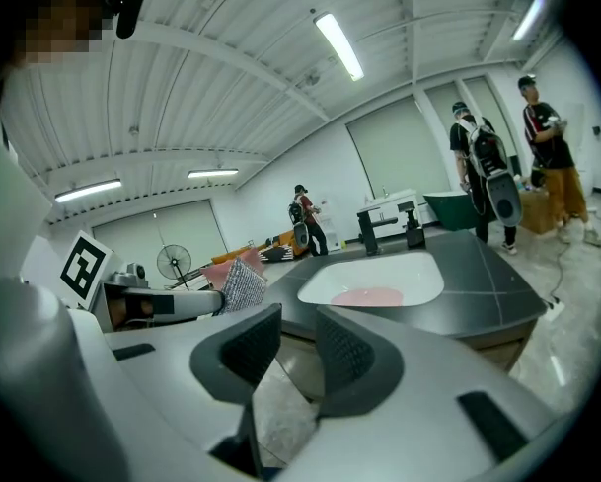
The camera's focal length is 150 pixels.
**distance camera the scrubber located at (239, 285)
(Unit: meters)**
0.177 m

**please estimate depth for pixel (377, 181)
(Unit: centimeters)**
273.7 cm

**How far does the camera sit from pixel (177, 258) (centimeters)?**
282.7 cm

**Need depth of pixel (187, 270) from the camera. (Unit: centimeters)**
298.7 cm

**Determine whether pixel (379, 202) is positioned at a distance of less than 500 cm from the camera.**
yes

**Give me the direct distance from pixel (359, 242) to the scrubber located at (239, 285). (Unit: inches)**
129.8 in

